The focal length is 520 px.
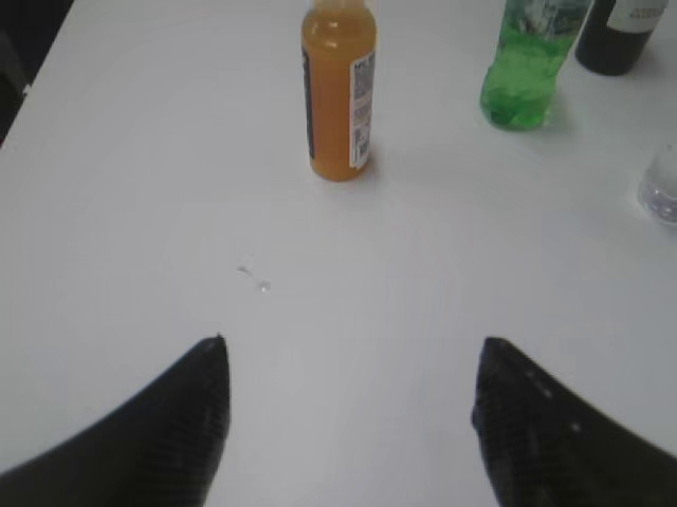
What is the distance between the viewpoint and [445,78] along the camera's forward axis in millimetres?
524

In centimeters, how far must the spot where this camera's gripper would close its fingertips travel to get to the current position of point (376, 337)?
24.8

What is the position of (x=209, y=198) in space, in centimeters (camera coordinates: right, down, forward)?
(-11.1, -3.4, 43.7)

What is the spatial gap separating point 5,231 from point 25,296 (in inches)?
2.70

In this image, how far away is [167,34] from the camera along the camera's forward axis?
0.567 m

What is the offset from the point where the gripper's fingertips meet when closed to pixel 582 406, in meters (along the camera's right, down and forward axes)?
(0.038, -0.004, -0.032)

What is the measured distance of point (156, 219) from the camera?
424 mm

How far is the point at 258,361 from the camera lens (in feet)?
1.162

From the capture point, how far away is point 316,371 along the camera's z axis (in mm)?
350

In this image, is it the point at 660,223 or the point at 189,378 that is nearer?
the point at 189,378

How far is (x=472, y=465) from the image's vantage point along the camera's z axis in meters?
0.316

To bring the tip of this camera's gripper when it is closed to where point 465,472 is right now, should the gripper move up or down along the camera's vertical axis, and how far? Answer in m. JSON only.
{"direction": "down", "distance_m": 0.108}

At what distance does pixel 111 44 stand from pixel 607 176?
508mm

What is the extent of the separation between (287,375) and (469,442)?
0.123 metres

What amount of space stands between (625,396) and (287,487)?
223 millimetres

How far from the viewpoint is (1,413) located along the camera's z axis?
1.098 ft

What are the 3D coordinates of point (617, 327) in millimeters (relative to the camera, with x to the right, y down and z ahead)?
(194, 63, 368)

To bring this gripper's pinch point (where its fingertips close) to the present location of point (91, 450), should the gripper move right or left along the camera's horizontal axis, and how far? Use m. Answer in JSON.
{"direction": "left", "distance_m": 0.037}

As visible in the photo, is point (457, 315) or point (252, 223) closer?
point (457, 315)

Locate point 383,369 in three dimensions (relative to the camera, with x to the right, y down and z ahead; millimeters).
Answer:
(28, 89, 351)

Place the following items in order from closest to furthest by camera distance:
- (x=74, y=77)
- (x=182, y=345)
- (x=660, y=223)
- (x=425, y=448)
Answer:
(x=425, y=448) → (x=182, y=345) → (x=660, y=223) → (x=74, y=77)

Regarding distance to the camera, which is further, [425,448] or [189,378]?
[425,448]

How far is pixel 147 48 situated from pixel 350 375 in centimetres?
41.6

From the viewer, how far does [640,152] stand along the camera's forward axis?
1.525ft

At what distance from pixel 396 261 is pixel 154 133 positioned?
0.256 meters

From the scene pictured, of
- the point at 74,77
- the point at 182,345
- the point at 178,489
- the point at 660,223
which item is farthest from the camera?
the point at 74,77

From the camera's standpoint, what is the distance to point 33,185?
0.445 metres
